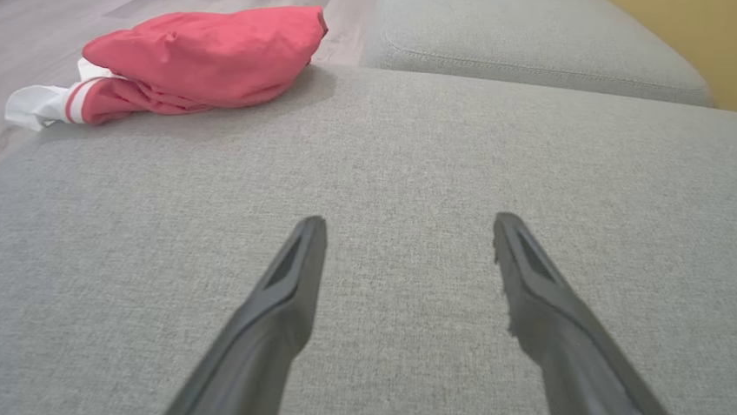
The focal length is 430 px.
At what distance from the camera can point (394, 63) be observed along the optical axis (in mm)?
617

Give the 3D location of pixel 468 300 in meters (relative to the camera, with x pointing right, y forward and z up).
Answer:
(0.050, 0.211, -0.047)

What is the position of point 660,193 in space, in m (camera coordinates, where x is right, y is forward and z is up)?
(0.204, 0.277, 0.009)

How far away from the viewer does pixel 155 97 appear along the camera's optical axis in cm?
32.7

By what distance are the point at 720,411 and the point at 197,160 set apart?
31.9 cm

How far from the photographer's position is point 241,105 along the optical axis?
340 millimetres

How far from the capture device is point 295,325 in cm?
8.2

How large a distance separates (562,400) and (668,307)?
0.629 ft

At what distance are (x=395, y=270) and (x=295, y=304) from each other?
146 mm

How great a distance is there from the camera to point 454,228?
0.246m

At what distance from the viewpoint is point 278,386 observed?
0.076 m

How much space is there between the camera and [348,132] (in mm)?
322

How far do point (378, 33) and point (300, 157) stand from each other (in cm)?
46.2

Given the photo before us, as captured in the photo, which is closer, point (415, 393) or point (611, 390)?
point (611, 390)

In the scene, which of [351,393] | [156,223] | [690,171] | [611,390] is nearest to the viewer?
[611,390]

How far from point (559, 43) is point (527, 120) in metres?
0.357

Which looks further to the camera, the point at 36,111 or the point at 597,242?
the point at 36,111

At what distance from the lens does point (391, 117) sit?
346mm

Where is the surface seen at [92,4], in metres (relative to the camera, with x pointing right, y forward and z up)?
(-1.045, 1.640, 0.769)

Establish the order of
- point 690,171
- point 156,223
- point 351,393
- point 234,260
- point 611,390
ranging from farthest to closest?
1. point 690,171
2. point 156,223
3. point 234,260
4. point 351,393
5. point 611,390

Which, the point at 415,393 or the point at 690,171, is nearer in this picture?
the point at 415,393

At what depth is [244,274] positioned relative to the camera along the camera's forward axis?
220mm

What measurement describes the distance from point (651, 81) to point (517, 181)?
48.2 cm
